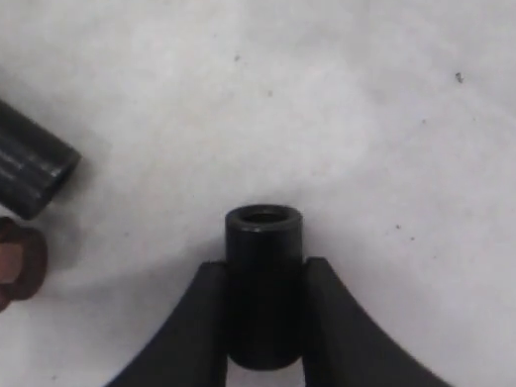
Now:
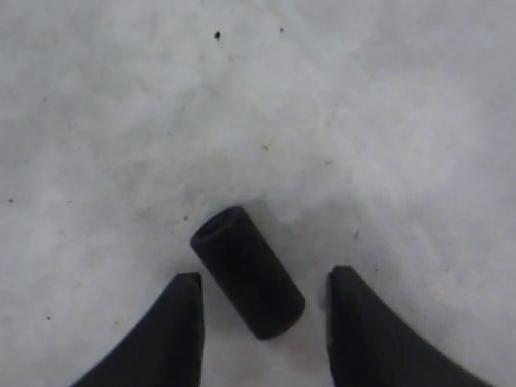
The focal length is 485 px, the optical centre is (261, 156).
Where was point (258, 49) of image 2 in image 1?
out of view
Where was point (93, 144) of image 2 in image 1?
out of view
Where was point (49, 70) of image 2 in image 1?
out of view
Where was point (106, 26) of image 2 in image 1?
out of view
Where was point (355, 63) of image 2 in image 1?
out of view
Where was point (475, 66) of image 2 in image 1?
out of view
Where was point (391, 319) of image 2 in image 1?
on the gripper
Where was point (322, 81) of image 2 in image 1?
out of view
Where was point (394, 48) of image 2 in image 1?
out of view
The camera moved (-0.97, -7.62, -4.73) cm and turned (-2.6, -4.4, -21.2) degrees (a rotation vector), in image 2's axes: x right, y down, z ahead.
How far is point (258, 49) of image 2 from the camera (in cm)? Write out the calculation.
In image 1: out of view, so can't triangulate
Estimated depth ≈ 13.5 cm
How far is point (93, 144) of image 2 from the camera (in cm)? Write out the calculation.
In image 1: out of view, so can't triangulate
Estimated depth ≈ 14.2 cm
